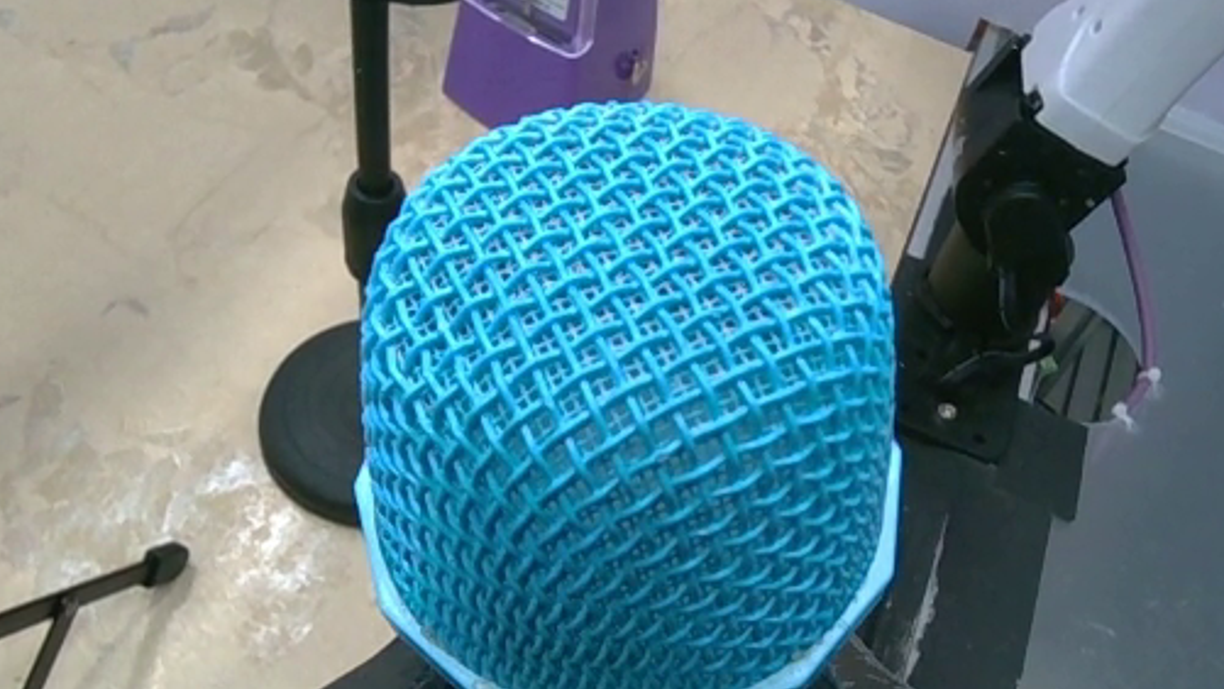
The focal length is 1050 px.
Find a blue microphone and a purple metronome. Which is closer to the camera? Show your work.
Blue microphone: pixel (629, 477), depth ≈ 7.3 cm
Purple metronome: pixel (550, 50), depth ≈ 56.5 cm
Comparison: 7.3 < 56.5
Closer: blue microphone
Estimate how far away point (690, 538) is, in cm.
7.6
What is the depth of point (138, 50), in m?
0.595
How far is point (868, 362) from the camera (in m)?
0.083
